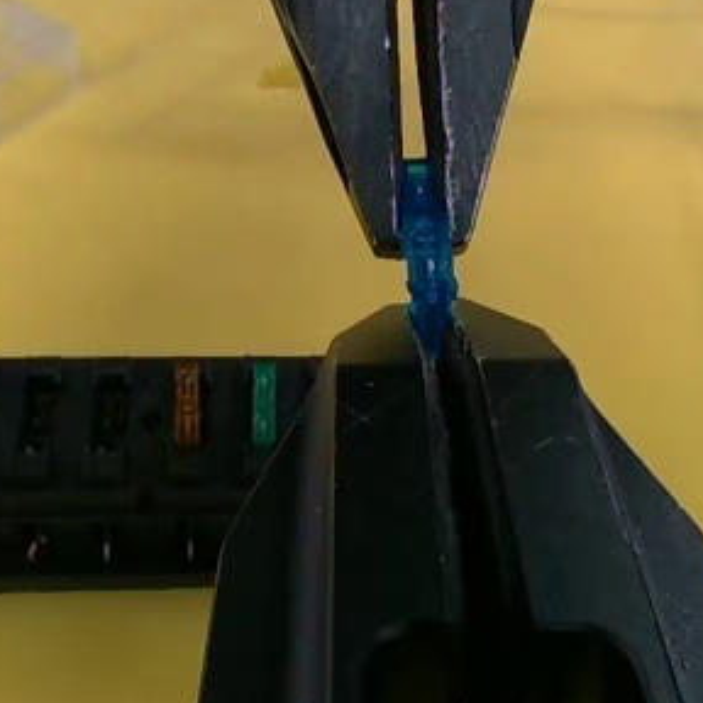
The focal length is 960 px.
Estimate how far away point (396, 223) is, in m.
0.087
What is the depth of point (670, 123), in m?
0.333
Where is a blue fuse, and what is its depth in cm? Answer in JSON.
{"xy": [418, 230], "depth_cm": 8.7}
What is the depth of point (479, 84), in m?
0.092
